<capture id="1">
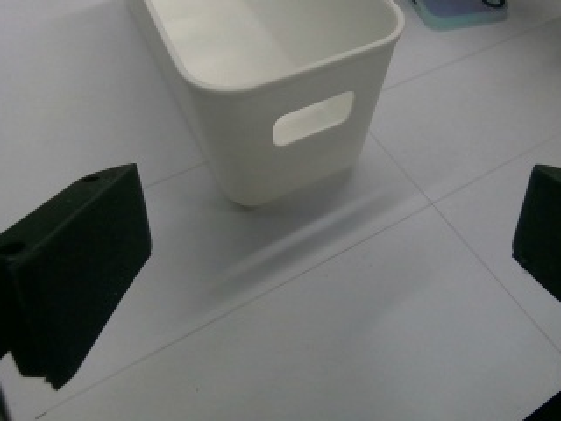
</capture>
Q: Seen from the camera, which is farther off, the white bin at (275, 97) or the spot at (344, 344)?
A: Of the white bin at (275, 97) and the spot at (344, 344), the one farther from the camera is the spot at (344, 344).
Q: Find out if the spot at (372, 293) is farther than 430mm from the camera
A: Nope.
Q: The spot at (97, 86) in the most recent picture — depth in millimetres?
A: From where the picture was taken, the spot at (97, 86) in the most recent picture is about 278mm away.
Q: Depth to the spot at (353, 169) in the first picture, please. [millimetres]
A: The spot at (353, 169) in the first picture sits 234mm from the camera.
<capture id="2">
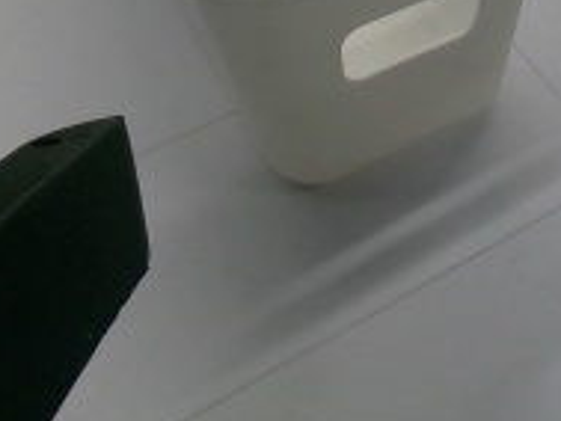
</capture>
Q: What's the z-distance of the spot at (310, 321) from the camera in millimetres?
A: The camera is separated from the spot at (310, 321) by 198mm.
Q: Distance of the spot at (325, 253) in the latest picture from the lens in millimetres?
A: The photo places the spot at (325, 253) in the latest picture at a depth of 208mm.
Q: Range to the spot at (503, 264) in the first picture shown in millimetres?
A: The distance between the lens and the spot at (503, 264) in the first picture shown is 198mm.
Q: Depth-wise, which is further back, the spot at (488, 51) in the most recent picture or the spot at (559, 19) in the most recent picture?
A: Seen from the camera, of the spot at (488, 51) in the most recent picture and the spot at (559, 19) in the most recent picture the further one is the spot at (559, 19) in the most recent picture.
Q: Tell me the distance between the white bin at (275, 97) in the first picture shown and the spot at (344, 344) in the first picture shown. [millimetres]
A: As the crow flies, the white bin at (275, 97) in the first picture shown to the spot at (344, 344) in the first picture shown is 118mm.
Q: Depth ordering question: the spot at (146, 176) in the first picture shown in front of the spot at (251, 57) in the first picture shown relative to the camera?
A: Yep.
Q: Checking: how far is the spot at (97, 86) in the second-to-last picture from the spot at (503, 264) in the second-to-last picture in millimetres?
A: The direct distance between the spot at (97, 86) in the second-to-last picture and the spot at (503, 264) in the second-to-last picture works out to 288mm.
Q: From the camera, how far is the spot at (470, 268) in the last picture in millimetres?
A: Looking through the camera, the spot at (470, 268) in the last picture is about 196mm away.
